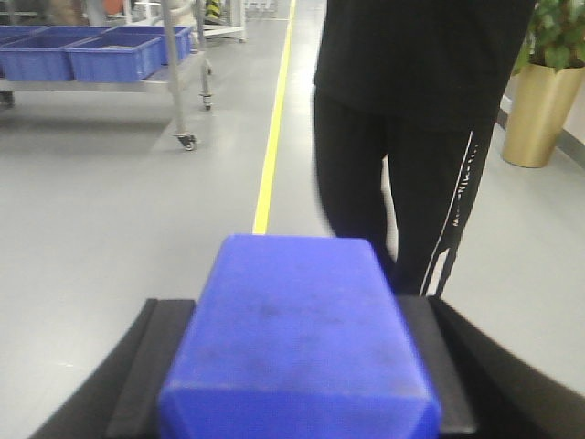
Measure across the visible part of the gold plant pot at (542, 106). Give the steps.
Actual size ≈ 49.8 cm
Edges: (527, 167), (553, 68)
Size in the image = √((553 - 527)² + (167 - 68)²) = 102 px
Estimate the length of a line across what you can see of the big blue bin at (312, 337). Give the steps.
Actual size ≈ 4.2 cm
Edges: (184, 337), (409, 337)
Size in the image = 409 - 184 = 225 px
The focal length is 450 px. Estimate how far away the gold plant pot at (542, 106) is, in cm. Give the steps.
Depth = focal length · actual size / size in the image = 450 · 49.8 / 102 = 219.7 cm
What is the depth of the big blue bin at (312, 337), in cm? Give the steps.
Depth = focal length · actual size / size in the image = 450 · 4.2 / 225 = 8.4 cm
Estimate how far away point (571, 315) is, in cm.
148.7
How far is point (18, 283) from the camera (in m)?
1.621
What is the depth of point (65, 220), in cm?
196.2
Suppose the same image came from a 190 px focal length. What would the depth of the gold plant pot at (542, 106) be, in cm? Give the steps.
Depth = focal length · actual size / size in the image = 190 · 49.8 / 102 = 92.8 cm
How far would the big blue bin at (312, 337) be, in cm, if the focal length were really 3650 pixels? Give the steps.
Depth = focal length · actual size / size in the image = 3650 · 4.2 / 225 = 68.1 cm
